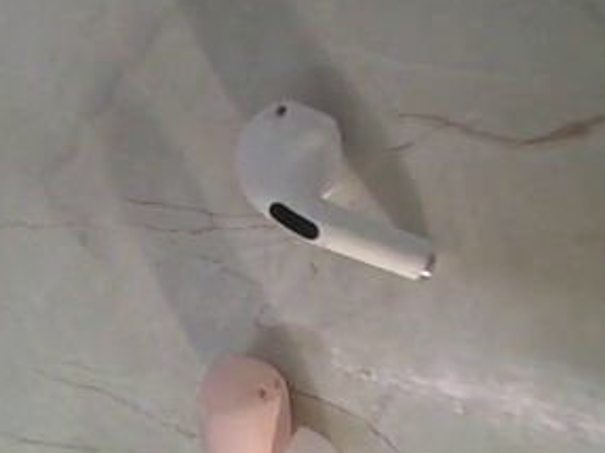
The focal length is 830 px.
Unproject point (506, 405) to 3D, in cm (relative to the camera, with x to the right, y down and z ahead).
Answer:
(3.0, 2.6, 12.2)

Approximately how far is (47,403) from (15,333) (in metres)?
0.016

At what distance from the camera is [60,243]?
0.157 metres

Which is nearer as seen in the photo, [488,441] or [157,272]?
[488,441]

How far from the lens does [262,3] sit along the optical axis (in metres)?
0.124

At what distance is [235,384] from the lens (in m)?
0.135

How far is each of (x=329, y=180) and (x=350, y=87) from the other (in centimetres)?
1.4

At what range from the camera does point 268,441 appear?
13.1 cm

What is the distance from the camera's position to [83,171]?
5.90 inches

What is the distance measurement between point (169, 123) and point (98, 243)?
0.098ft

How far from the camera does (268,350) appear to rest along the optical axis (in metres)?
0.140

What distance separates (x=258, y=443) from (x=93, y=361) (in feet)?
0.153

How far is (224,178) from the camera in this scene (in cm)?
13.5

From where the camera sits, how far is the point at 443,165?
117 millimetres

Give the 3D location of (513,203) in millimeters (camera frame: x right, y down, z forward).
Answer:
(28, -3, 114)

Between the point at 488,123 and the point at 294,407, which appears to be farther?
the point at 294,407

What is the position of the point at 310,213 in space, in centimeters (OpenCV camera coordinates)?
(0.1, -0.2, 11.5)

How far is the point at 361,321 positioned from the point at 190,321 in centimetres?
3.4

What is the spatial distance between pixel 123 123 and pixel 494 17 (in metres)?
0.065

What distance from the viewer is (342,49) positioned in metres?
0.120
